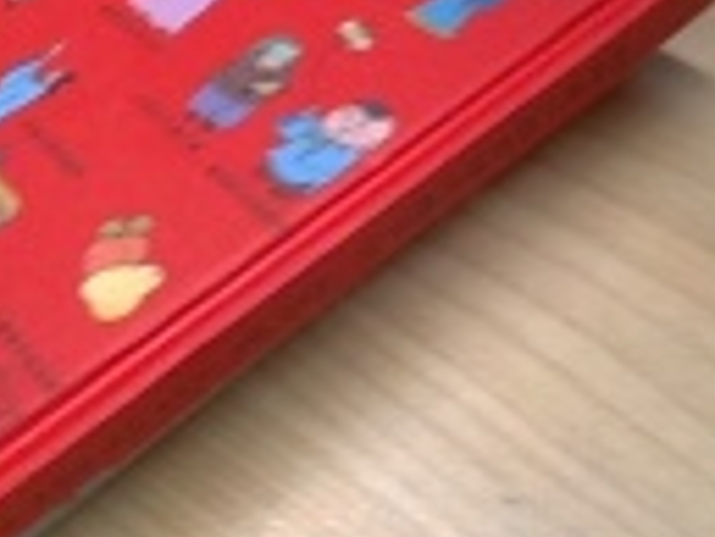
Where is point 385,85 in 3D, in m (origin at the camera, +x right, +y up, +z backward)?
(0.005, 0.032, -0.204)

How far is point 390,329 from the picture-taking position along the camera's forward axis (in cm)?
20.9

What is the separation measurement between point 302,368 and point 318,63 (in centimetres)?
5.3

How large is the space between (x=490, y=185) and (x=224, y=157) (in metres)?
0.054

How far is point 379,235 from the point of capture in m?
0.191

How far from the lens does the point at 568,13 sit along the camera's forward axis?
8.26 inches

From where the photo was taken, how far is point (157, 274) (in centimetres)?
18.5

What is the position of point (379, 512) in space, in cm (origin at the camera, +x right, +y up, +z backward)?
(0.3, -3.6, -18.9)

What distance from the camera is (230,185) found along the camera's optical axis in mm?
195

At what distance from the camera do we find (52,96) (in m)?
0.214

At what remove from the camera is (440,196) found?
0.198 meters

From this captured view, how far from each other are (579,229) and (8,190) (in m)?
0.099

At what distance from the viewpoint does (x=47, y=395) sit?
0.570 ft

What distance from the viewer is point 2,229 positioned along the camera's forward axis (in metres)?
0.195

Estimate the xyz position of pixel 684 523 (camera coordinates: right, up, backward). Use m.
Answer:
(0.048, -0.037, -0.183)

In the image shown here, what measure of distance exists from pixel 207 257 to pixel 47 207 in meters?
0.031
